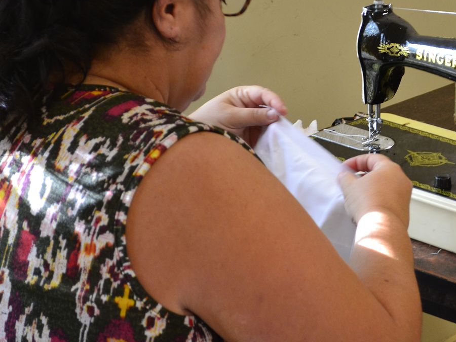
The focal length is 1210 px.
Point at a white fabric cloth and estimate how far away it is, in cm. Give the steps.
Location: (308, 179)
Opposite edges: (272, 123), (352, 246)
Span in pixels = √((352 − 272)² + (246 − 123)²) = 147 px
Real span ≈ 17.0 cm
Depth = focal length × real span ÷ span in pixels = 1210 × 17.0 ÷ 147 = 139.9 cm
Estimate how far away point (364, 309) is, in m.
1.140
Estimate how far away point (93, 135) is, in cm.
113.2
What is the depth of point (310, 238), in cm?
112.8
